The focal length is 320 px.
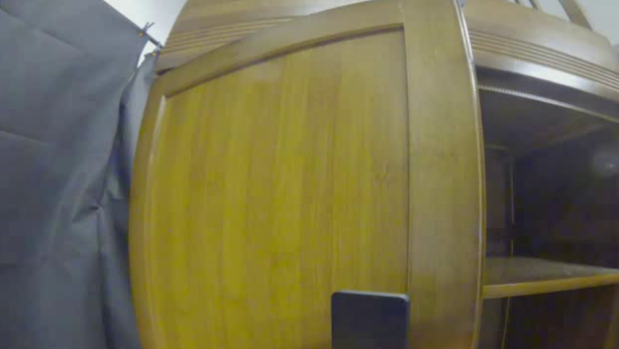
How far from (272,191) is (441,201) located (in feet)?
0.35

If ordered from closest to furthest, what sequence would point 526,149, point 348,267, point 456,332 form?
point 456,332 → point 348,267 → point 526,149

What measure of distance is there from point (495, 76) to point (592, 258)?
0.36 m

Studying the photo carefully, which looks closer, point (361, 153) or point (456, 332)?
point (456, 332)

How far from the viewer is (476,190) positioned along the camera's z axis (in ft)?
0.52

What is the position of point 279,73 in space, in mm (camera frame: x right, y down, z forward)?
(-24, -87, 231)

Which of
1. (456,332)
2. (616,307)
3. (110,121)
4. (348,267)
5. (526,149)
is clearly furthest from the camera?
(110,121)

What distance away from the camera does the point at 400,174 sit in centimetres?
18.3

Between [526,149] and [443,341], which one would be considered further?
[526,149]

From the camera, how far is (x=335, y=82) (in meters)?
0.21

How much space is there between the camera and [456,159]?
6.59 inches

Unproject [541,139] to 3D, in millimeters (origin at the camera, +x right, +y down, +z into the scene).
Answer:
(436, -101, 493)

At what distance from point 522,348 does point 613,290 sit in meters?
0.32

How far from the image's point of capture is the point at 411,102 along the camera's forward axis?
18.7 centimetres

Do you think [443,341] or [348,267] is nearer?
[443,341]

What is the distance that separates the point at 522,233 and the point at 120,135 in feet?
4.87

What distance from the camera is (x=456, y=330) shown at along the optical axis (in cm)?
14.0

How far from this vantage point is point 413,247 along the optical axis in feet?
0.55

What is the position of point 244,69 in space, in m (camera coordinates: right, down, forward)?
(-0.055, -0.099, 0.245)

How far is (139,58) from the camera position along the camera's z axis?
1.41 m

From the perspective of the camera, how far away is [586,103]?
307 mm

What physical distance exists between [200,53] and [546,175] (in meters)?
0.65

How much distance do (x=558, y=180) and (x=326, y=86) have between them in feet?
1.76
